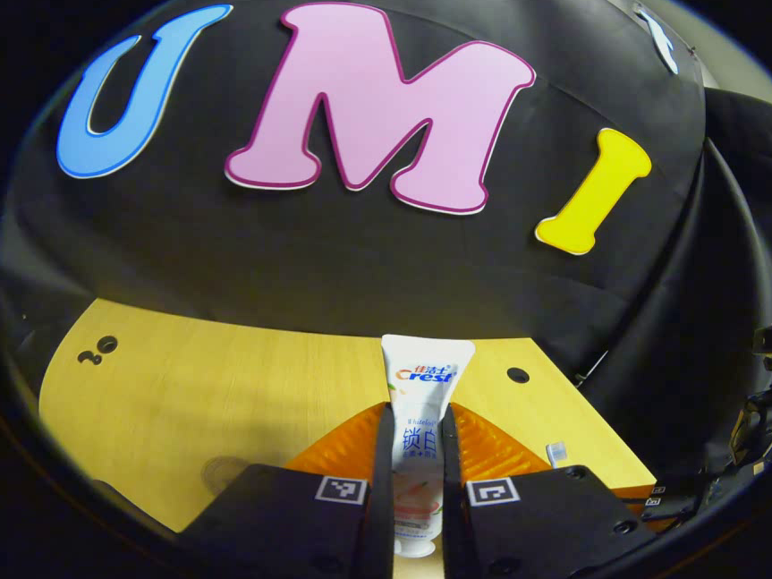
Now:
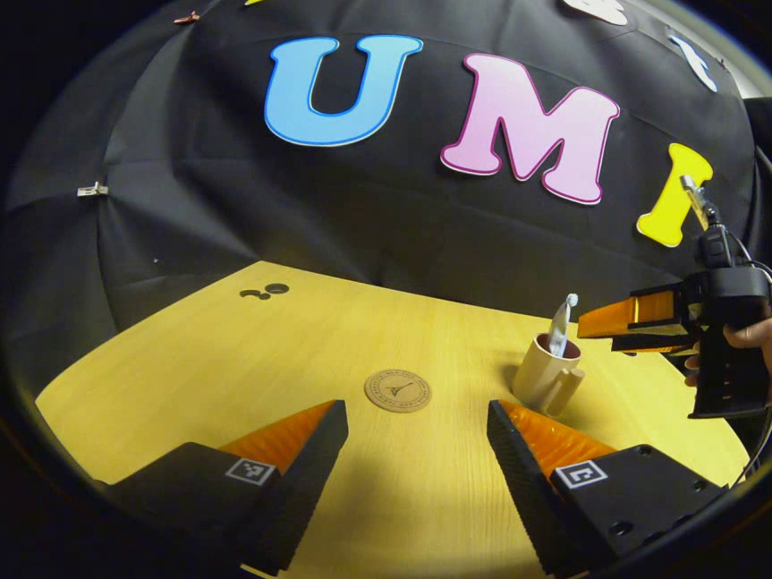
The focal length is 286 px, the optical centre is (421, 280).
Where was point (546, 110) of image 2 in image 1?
[407, 76]
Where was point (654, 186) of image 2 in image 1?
[567, 183]
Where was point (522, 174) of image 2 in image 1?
[357, 181]
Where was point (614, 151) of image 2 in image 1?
[514, 136]
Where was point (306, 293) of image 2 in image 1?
[135, 346]
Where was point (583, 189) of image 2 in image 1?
[458, 194]
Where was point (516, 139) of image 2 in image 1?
[347, 125]
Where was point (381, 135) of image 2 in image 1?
[160, 150]
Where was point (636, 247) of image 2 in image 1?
[535, 258]
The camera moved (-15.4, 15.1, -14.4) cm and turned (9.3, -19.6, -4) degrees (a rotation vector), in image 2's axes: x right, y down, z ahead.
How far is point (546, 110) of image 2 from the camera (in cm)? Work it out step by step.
Same point in image 1: (407, 76)
Lens distortion: too large to triangulate
Depth by eye ~ 44.6 cm
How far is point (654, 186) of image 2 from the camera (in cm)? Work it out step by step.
Same point in image 1: (567, 183)
Lens distortion: too large to triangulate
Depth by eye ~ 49.7 cm
